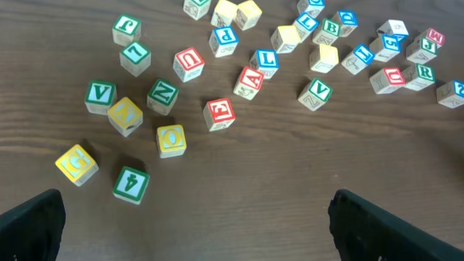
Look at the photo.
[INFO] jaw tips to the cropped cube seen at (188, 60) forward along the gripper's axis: 28.8 cm
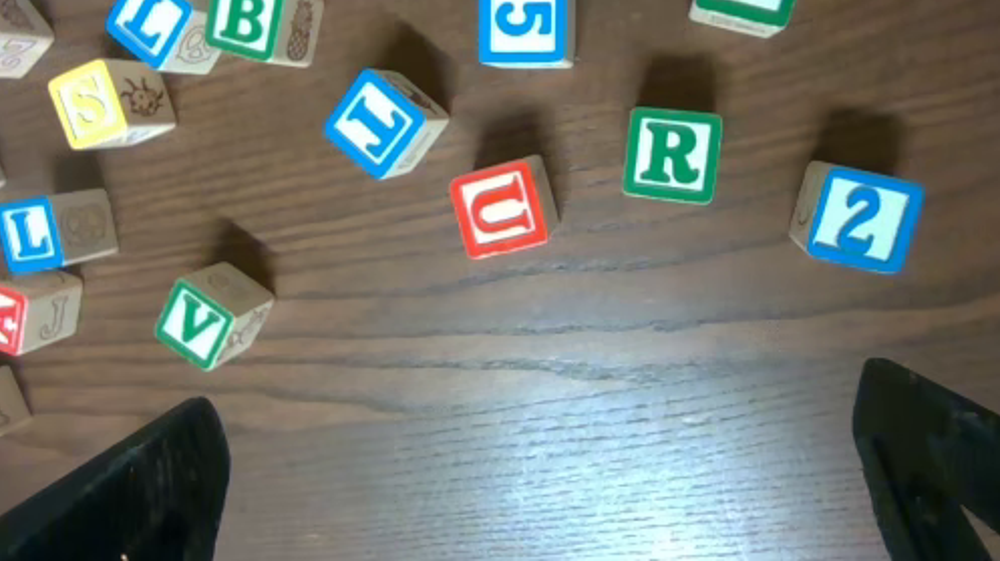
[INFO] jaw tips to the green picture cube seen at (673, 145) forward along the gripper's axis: 13.3 cm
